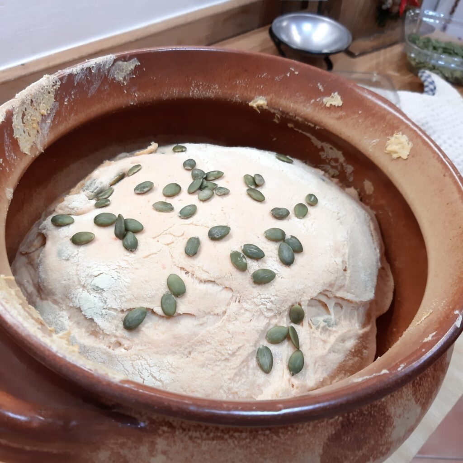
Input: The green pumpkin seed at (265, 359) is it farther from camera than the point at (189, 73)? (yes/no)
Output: no
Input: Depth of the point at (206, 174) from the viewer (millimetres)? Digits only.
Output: 351
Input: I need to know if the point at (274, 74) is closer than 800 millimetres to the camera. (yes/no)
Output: yes
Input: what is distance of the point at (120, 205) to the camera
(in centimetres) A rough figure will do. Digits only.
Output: 34
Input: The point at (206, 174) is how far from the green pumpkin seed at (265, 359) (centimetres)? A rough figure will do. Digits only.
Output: 11
